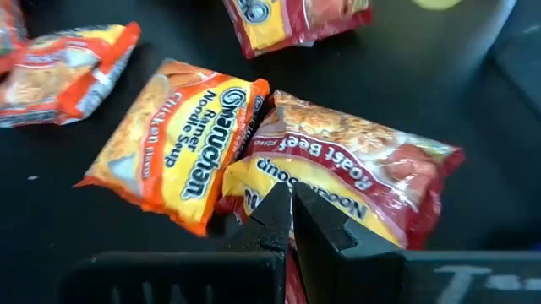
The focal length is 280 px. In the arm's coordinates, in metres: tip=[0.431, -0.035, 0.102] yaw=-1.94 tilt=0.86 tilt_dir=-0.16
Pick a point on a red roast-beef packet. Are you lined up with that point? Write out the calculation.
Red roast-beef packet: pixel (371, 169)
Spot straight below the gripper: (315, 236)
Gap right in the picture ≈ 0.037 m
Gap up in the picture ≈ 0.031 m
Picture right, in the arm's axes = (cos(yaw), sin(yaw)) = (cos(-1.94), sin(-1.94)) = (-0.361, -0.933)
Picture up, in the arm's axes = (-sin(yaw), cos(yaw)) = (0.933, -0.361)
Move = gap right · picture right + gap up · picture up = 0.037 · (-0.361, -0.933) + 0.031 · (0.933, -0.361) = (0.016, -0.046) m
New position = tip + move = (0.431, -0.035) + (0.016, -0.046) = (0.447, -0.081) m
Length of the move = √(0.016² + (-0.046)²) = 0.049 m
Lined up (within 0.02 m)? 0.049 ≥ 0.02, so no
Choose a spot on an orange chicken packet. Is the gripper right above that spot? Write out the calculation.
Orange chicken packet: pixel (183, 148)
Spot straight below the gripper: (315, 236)
Gap right in the picture ≈ -0.084 m
Gap up in the picture ≈ 0.056 m
Picture right, in the arm's axes = (cos(yaw), sin(yaw)) = (cos(-1.94), sin(-1.94)) = (-0.361, -0.933)
Picture up, in the arm's axes = (-sin(yaw), cos(yaw)) = (0.933, -0.361)
Move = gap right · picture right + gap up · picture up = -0.084 · (-0.361, -0.933) + 0.056 · (0.933, -0.361) = (0.083, 0.058) m
New position = tip + move = (0.431, -0.035) + (0.083, 0.058) = (0.514, 0.023) m
Length of the move = √(0.083² + 0.058²) = 0.101 m
Lined up (within 0.02 m)? 0.101 ≥ 0.02, so no
